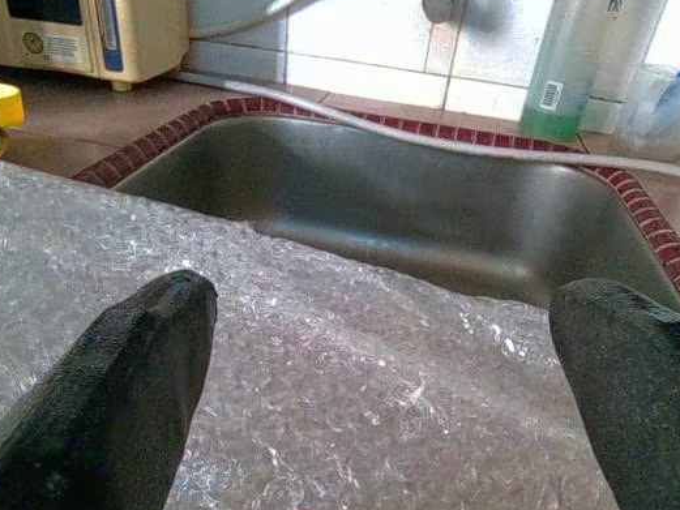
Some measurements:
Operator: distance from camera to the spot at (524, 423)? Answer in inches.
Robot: ~6.4 in.
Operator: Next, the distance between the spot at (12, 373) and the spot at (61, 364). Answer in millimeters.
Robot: ~124 mm.
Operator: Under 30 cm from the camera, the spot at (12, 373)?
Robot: Yes.
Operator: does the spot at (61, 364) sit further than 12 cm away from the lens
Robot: No.
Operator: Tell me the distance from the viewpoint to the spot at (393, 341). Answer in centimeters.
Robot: ~18.9 cm.
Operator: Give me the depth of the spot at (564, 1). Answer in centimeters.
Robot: ~47.2 cm.
